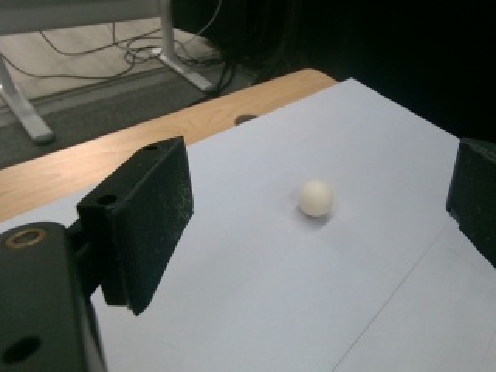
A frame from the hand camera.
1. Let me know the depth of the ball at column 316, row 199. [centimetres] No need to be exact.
36
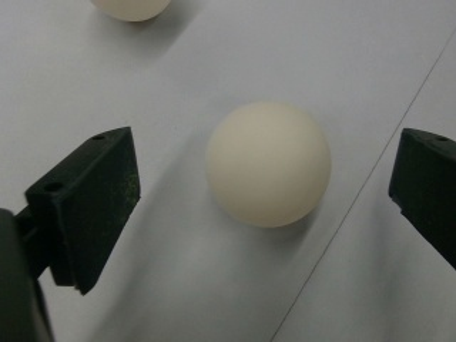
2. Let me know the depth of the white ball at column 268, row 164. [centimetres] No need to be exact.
8
